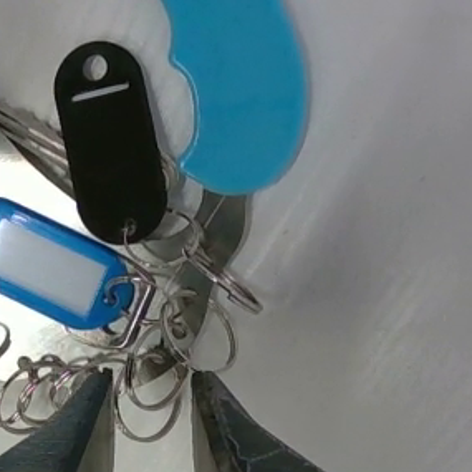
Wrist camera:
1. Were the wrist camera rolled upside down about its lens axis, would the light-blue grip show up to the left or right of the blue-tagged key at (4, 245)?
left
2. Suppose the robot spins its wrist half a turn around the camera's viewing axis. Would the light-blue grip then appear right or left of the black tag at (100, 85)?
left
